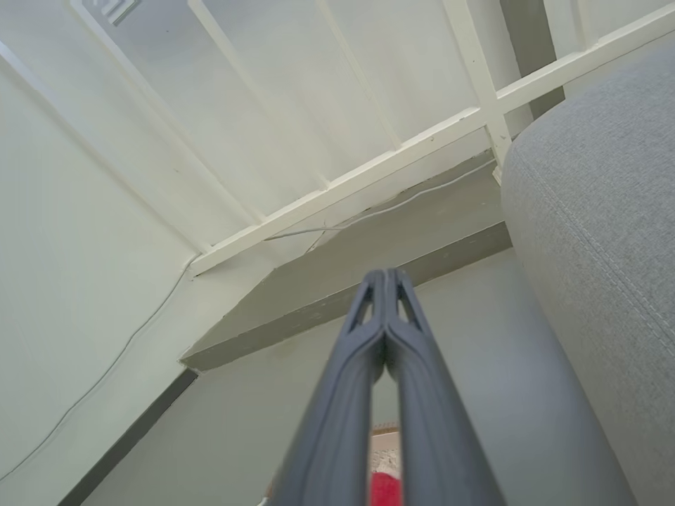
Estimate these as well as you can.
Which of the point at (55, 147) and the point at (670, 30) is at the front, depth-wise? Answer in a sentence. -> The point at (670, 30) is closer to the camera.
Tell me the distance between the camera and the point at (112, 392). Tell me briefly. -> About 91.8 centimeters from the camera.
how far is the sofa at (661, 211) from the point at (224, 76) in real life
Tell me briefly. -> Roughly 93.5 centimeters.
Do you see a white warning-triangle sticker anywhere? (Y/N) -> N
